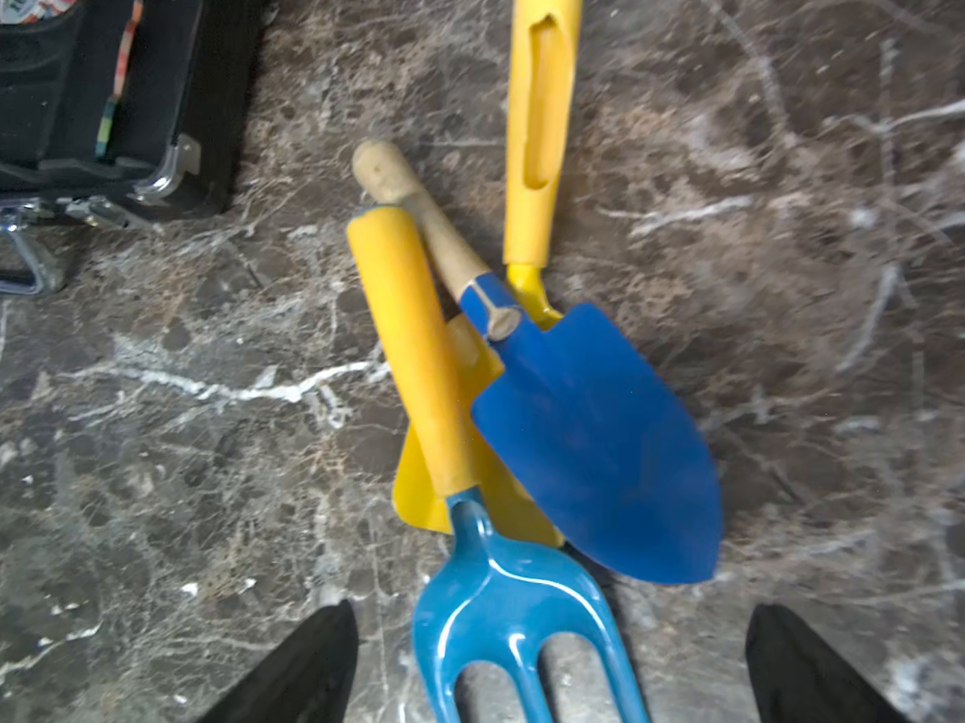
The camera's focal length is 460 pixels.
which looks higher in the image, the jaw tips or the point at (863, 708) the jaw tips
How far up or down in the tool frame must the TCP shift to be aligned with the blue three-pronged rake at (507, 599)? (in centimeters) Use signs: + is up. -5.3
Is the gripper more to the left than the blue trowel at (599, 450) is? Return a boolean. true
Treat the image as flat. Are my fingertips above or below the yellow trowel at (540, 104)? below
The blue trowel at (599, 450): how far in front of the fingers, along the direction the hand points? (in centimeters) 6.8
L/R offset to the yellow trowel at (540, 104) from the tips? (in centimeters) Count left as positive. 0.4
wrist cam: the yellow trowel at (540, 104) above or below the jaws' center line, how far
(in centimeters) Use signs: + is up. 9.1
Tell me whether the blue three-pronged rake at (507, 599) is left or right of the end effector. left
